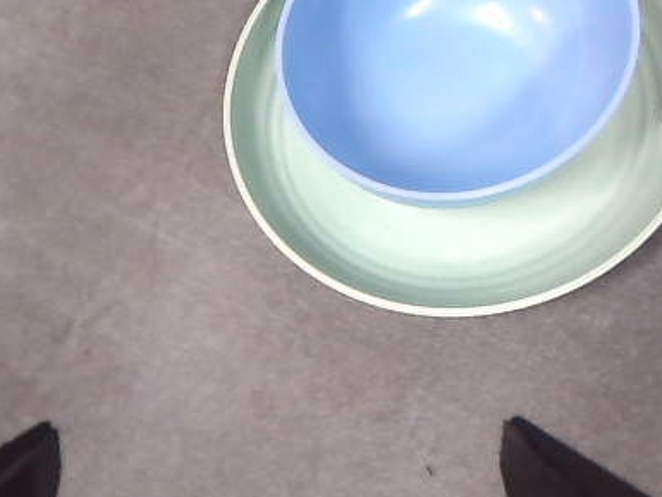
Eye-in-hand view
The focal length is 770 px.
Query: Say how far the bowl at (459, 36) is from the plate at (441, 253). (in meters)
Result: 0.108
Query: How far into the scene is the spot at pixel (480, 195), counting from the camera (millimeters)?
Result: 302
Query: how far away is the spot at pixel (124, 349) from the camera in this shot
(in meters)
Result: 0.348
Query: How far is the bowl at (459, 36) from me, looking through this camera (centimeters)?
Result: 37.2
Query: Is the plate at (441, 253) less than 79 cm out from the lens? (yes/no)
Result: yes
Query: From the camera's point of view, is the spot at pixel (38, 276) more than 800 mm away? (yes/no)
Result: no
